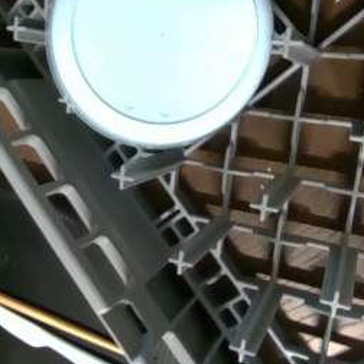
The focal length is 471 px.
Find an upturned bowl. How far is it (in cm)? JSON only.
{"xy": [159, 20], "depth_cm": 20.0}
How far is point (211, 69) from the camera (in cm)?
20.5
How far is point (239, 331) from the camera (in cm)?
25.0
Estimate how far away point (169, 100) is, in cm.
20.8
